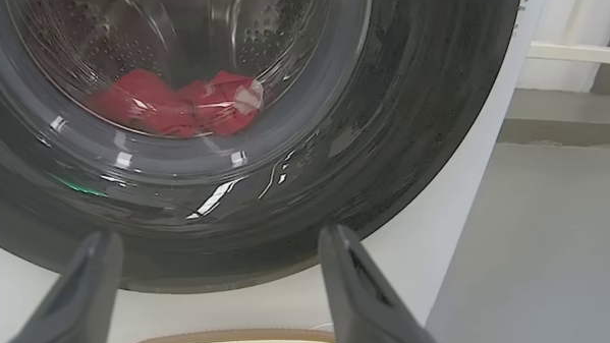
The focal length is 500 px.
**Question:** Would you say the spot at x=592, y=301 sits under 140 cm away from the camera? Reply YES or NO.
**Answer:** YES

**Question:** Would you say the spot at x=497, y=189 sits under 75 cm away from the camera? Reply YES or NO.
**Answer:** NO

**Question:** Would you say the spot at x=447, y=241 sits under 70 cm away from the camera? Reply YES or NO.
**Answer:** YES

